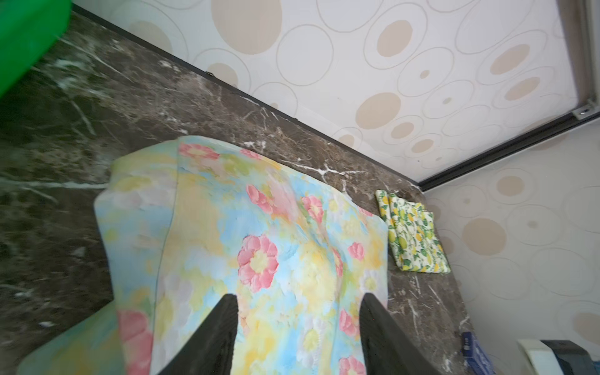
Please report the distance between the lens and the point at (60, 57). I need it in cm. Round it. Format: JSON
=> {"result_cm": 23}
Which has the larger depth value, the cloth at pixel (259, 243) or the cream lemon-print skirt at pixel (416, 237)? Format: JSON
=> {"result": "cream lemon-print skirt"}
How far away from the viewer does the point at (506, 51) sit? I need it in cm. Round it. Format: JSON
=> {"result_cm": 39}
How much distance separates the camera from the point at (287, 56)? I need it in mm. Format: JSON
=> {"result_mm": 375}
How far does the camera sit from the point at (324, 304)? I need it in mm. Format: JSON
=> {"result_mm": 261}
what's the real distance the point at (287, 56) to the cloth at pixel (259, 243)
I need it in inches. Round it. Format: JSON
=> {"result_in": 12}
